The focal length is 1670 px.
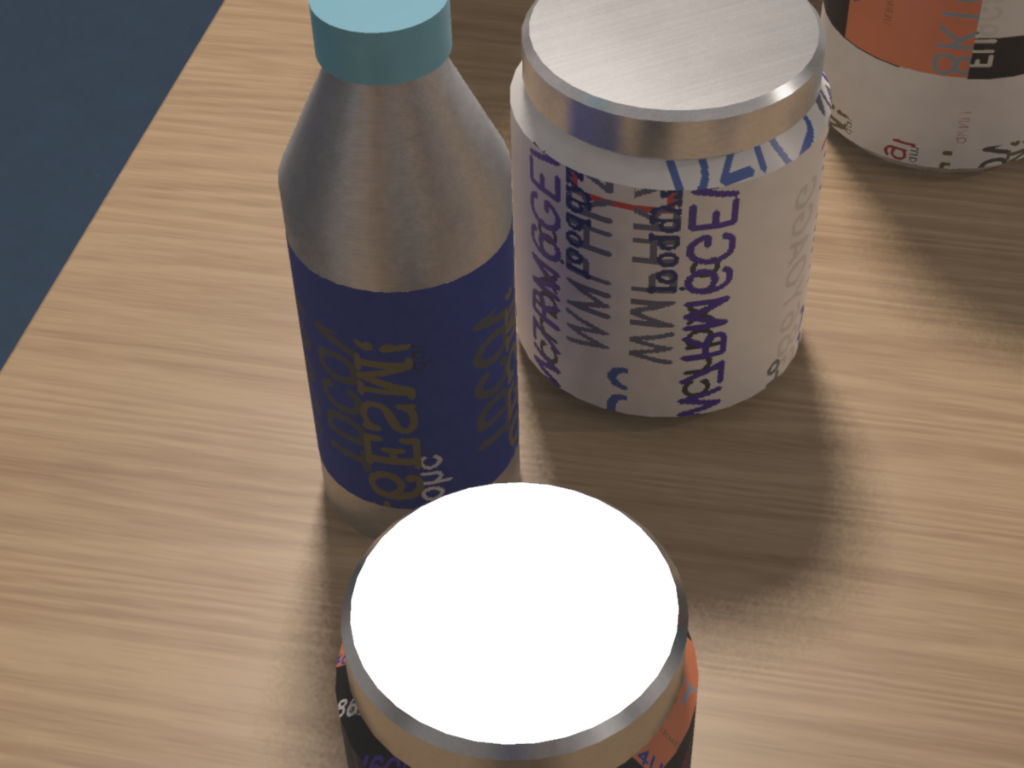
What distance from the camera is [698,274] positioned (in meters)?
0.43

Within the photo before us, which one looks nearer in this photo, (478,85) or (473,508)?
(473,508)

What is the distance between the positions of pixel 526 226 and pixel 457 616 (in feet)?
0.56

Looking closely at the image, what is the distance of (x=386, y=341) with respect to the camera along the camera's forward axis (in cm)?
39.0

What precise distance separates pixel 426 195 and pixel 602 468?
0.399 feet

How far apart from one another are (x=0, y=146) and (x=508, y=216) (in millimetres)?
1735

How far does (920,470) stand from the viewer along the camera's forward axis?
0.46 meters

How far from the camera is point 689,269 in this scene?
1.402 feet

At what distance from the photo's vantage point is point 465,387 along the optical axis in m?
0.41

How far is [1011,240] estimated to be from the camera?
525 millimetres

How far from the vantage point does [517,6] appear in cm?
63.0

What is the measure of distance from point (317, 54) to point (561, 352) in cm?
13.4

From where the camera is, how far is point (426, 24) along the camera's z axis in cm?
34.9

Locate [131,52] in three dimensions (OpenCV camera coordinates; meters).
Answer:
(-0.485, -0.423, 2.133)

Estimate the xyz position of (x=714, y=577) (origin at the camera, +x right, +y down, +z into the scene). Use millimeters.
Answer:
(52, 50, 432)

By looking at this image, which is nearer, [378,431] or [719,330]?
[378,431]

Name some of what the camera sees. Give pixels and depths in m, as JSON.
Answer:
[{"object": "jar", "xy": [666, 195], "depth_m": 0.411}]

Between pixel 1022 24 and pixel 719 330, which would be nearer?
pixel 719 330
